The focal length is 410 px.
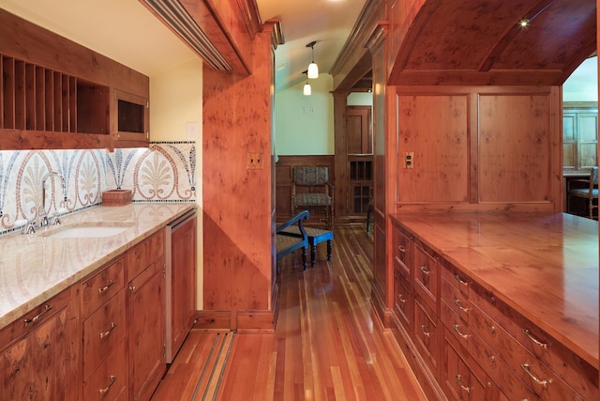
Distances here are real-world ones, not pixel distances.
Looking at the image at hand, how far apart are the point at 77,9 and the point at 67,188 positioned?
1121 mm

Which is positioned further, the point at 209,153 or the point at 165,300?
the point at 209,153

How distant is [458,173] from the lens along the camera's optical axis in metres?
3.04

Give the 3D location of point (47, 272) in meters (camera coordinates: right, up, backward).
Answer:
(-0.83, -0.24, -1.35)

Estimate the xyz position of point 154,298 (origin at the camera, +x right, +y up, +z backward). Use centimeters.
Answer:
(-80, -53, -224)

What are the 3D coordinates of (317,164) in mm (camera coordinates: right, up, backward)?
(324, 666, -7648)

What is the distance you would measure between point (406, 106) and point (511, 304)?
2056 mm

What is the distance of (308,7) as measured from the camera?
3195 mm

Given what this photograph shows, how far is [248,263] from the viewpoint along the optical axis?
3.08 meters

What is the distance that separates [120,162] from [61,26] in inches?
53.4

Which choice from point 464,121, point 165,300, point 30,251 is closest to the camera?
point 30,251

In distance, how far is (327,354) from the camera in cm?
271

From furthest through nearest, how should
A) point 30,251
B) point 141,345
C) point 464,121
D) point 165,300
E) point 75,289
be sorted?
point 464,121 > point 165,300 > point 141,345 > point 30,251 > point 75,289

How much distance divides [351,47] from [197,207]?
3180 mm

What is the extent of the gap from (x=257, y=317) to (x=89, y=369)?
1670 mm

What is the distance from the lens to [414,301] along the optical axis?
8.05 ft

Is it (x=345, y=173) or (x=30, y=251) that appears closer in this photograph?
(x=30, y=251)

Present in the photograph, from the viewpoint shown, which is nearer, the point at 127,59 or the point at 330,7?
the point at 127,59

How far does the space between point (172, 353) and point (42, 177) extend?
1280 mm

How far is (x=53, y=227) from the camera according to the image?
2184 millimetres

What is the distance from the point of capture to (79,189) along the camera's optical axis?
2654 millimetres

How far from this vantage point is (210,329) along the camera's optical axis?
3.07 meters

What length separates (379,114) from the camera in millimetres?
3346
